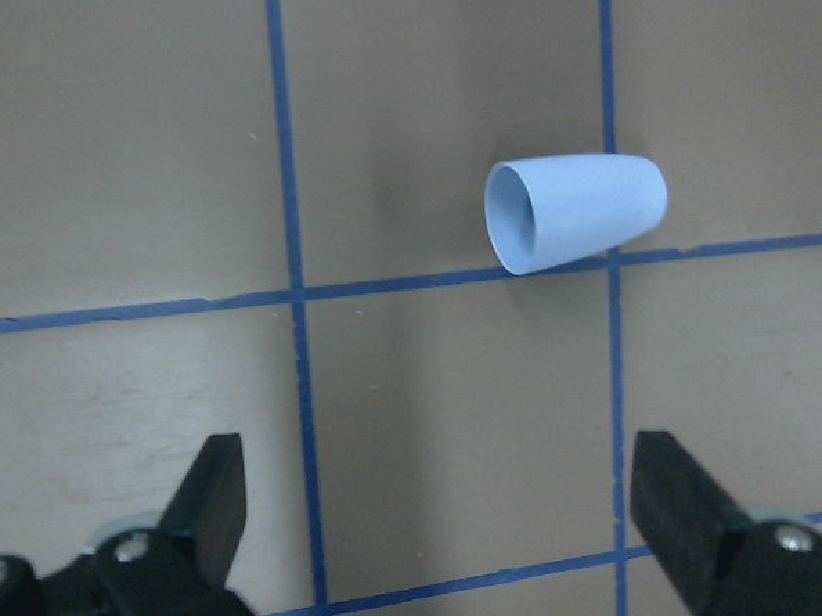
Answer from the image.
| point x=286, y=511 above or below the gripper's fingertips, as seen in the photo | below |
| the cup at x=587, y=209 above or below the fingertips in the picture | above |
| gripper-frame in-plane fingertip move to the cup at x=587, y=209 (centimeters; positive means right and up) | (10.8, 3.7) |
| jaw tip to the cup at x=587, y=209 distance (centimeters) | 29.3 |
